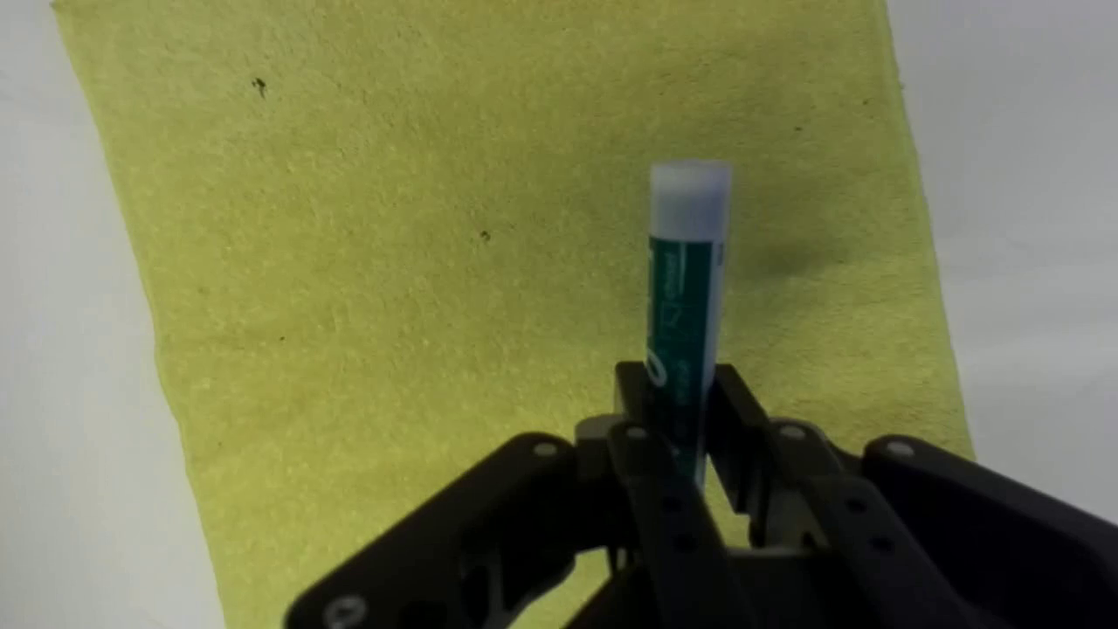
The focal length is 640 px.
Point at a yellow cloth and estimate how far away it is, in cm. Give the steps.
Position in the image: (382, 154)
Opposite edges: (154, 317), (906, 126)
Size in pixels = √((906 - 154)² + (317 - 126)²) = 776 px
Physical size ≈ 31.3 cm
Distance from the camera = focal length · physical size / size in pixels = 640 · 31.3 / 776 = 25.8 cm
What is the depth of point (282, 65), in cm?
25.9
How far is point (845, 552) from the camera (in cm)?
8.7
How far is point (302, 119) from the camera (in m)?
0.260
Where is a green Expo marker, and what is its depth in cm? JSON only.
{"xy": [688, 182], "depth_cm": 14.2}
